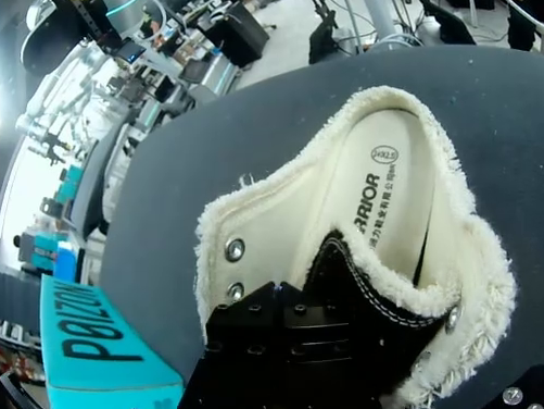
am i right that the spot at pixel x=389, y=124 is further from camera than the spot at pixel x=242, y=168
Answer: No.
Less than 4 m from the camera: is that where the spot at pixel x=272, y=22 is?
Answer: Yes.
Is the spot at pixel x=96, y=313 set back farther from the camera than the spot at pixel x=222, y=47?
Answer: No.
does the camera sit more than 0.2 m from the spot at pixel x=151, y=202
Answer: Yes.
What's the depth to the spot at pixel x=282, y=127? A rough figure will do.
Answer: 0.22 m.
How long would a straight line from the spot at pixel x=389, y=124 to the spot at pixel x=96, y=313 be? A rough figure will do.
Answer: 0.45 m.
